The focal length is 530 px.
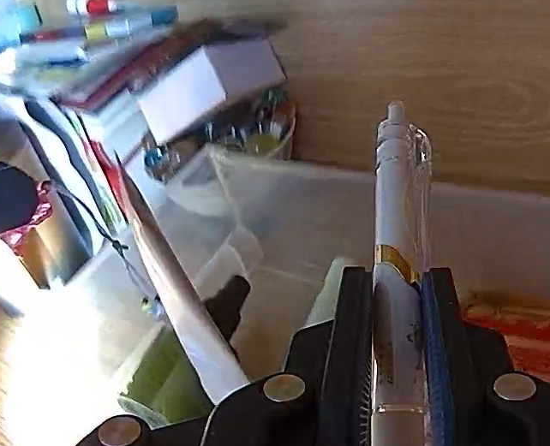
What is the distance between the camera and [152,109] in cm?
34.1

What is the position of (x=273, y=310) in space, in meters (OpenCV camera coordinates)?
(-0.002, 0.050, 0.301)

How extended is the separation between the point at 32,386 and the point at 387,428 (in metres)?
0.28

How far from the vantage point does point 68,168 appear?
35.2 centimetres

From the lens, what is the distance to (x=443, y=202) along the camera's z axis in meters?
0.23

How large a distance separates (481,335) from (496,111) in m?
0.25

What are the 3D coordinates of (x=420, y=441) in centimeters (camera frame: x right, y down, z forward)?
(2.8, 4.7, 10.2)

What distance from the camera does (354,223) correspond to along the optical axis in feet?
0.89

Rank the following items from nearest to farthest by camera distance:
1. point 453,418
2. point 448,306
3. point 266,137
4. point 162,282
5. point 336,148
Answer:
1. point 453,418
2. point 448,306
3. point 162,282
4. point 266,137
5. point 336,148

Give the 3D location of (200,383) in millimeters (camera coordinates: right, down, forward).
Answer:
(-36, 73, 234)

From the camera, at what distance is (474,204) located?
0.715 ft

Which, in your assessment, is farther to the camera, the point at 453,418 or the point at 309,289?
the point at 309,289

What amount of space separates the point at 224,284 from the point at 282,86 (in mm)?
150

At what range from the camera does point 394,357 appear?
11.0 centimetres

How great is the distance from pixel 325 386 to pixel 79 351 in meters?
0.28

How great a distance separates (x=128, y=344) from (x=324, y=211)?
0.482ft

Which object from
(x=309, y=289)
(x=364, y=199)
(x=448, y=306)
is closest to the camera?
(x=448, y=306)

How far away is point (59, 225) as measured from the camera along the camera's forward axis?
0.35 meters

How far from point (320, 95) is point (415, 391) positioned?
0.28 m

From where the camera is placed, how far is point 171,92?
12.84 inches

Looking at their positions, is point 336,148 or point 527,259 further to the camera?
point 336,148

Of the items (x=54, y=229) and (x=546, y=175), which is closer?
(x=546, y=175)

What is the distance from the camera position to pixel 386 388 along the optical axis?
108 millimetres
